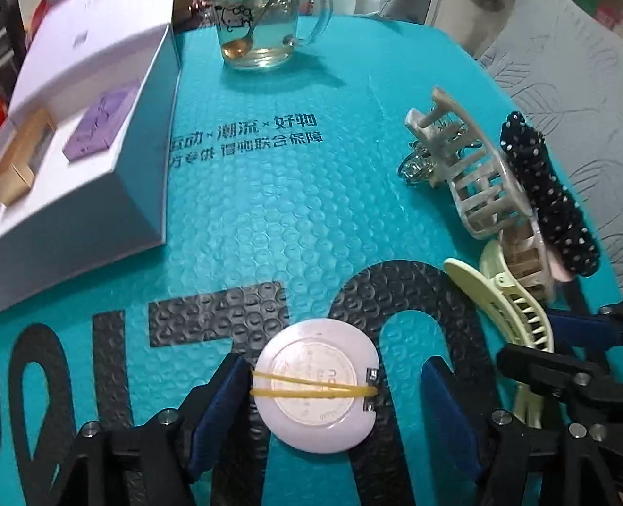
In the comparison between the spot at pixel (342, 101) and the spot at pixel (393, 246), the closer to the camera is the spot at pixel (393, 246).
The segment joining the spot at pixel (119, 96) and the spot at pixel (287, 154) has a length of 181 millimeters.
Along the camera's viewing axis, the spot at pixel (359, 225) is 150 millimeters out.
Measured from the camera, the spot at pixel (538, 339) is 105 millimeters away.
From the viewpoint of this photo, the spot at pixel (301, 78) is 220 millimeters away.
